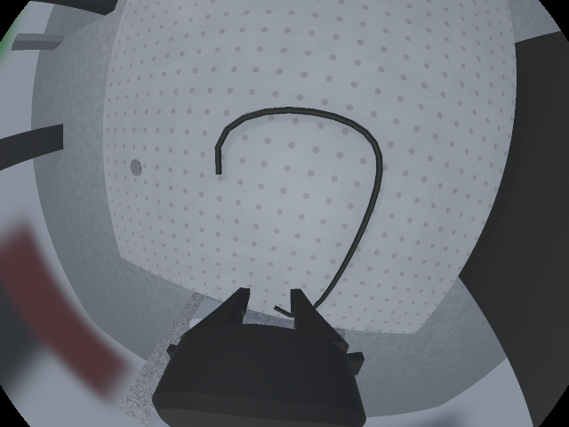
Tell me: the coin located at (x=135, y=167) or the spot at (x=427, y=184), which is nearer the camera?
The spot at (x=427, y=184).
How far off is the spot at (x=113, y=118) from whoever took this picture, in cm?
20.5 centimeters.
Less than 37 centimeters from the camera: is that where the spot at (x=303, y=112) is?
Yes.
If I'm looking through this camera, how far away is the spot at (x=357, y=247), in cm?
21.9 centimeters.
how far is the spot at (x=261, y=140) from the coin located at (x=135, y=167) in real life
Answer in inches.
7.3 inches.
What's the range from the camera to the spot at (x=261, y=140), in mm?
192 millimeters.
